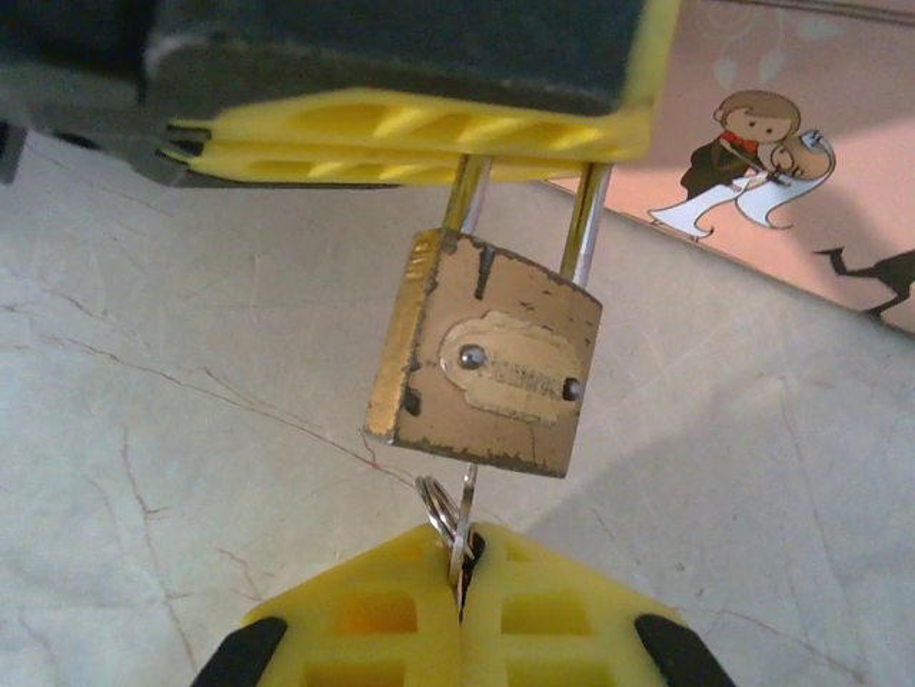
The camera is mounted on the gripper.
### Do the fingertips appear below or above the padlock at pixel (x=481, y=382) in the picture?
below

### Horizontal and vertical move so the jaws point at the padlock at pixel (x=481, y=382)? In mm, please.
right: 2 millimeters; up: 39 millimeters

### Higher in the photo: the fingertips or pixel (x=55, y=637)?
the fingertips

